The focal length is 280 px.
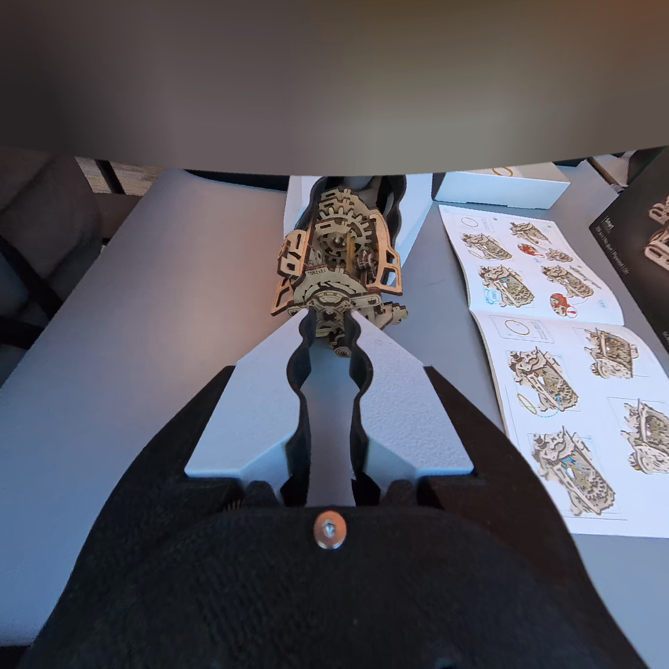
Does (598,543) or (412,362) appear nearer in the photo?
(412,362)

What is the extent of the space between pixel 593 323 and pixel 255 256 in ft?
0.982

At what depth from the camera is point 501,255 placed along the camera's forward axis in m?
0.276

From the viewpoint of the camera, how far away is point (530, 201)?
13.20 inches

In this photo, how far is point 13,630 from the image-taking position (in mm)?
110

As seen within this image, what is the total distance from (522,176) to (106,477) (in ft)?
1.728

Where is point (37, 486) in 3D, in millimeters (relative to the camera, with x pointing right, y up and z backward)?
(-144, -74, -136)

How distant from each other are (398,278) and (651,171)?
321 mm

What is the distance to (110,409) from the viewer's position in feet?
0.523

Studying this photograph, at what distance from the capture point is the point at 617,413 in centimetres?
19.5

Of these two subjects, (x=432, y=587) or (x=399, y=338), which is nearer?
(x=432, y=587)

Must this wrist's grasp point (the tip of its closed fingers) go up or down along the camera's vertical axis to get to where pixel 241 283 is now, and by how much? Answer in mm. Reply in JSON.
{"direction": "up", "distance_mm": 27}

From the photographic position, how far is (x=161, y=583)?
1.73 inches

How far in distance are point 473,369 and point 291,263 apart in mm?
151

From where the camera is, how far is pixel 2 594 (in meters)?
0.115

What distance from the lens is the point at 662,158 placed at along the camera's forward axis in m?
0.263

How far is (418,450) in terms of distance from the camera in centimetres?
6.8

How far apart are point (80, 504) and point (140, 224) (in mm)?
214

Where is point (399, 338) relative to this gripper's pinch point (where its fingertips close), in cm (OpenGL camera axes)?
(5.1, -1.6, -5.9)

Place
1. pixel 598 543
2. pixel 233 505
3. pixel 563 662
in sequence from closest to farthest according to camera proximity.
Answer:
1. pixel 563 662
2. pixel 233 505
3. pixel 598 543

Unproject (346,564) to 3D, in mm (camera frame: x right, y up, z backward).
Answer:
(2, -38, -46)

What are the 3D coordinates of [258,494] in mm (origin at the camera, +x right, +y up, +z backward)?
(-16, -33, -59)

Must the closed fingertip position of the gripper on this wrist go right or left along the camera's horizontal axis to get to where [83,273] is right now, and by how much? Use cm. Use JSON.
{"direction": "left", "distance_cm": 19.5}

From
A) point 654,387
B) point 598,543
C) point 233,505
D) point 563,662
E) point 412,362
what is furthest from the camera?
point 654,387

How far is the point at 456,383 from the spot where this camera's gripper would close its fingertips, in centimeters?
10.9

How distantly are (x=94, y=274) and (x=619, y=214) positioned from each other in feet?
1.630

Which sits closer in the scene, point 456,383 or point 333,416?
point 333,416
